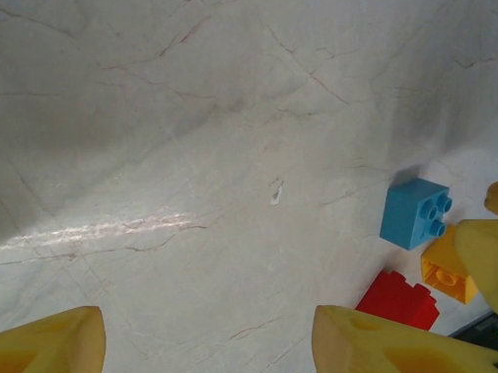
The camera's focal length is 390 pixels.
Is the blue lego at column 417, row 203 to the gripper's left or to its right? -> Should be right.
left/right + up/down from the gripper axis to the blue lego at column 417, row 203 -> Shift 11.6 centimetres to the right and 3.1 centimetres down.
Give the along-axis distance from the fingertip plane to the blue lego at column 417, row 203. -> 11.4 centimetres.
